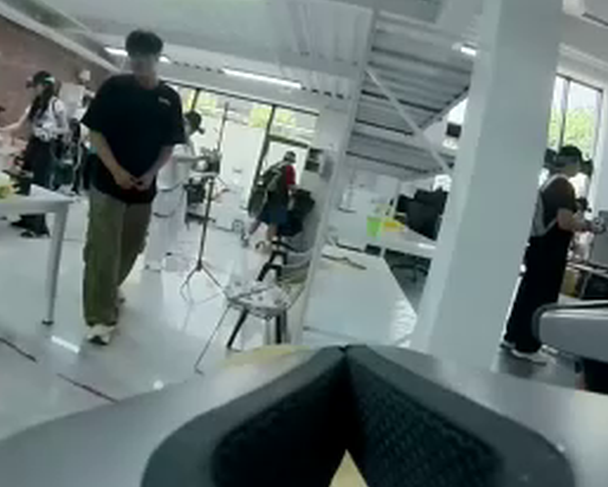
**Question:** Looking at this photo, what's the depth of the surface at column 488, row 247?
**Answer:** The camera sees the surface at column 488, row 247 at a depth of 44.9 in.

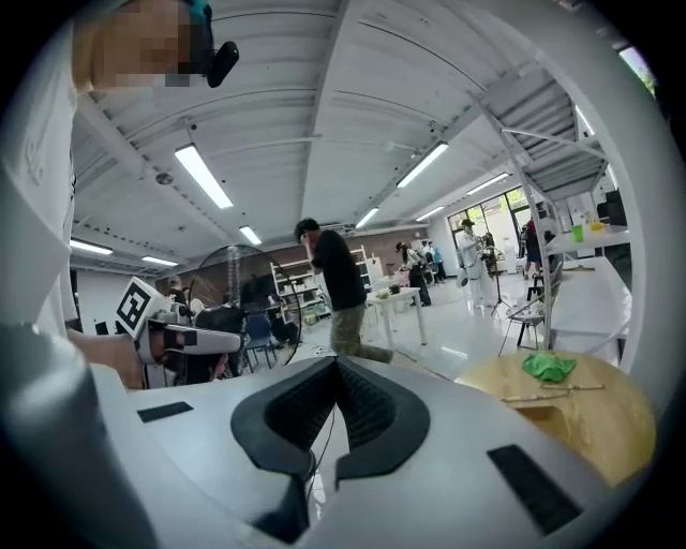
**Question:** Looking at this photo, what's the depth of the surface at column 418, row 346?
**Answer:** The camera sees the surface at column 418, row 346 at a depth of 78.6 in.

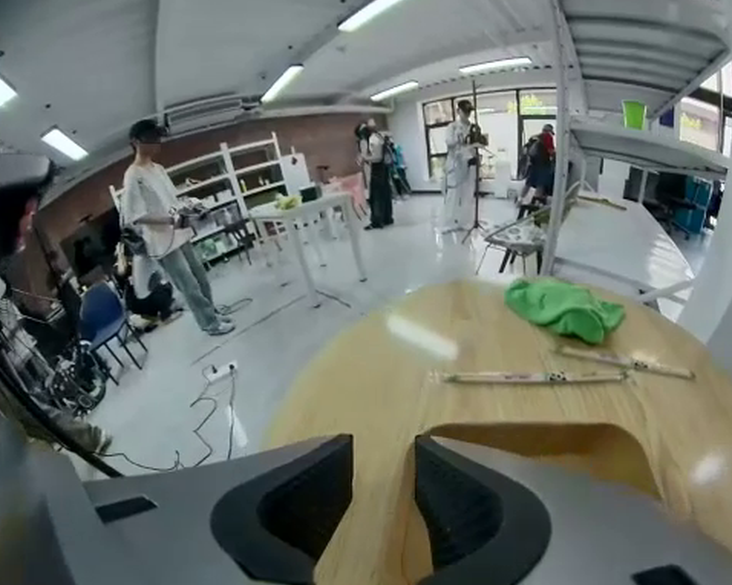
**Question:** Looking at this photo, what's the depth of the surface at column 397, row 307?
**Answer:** The camera sees the surface at column 397, row 307 at a depth of 14.1 in.

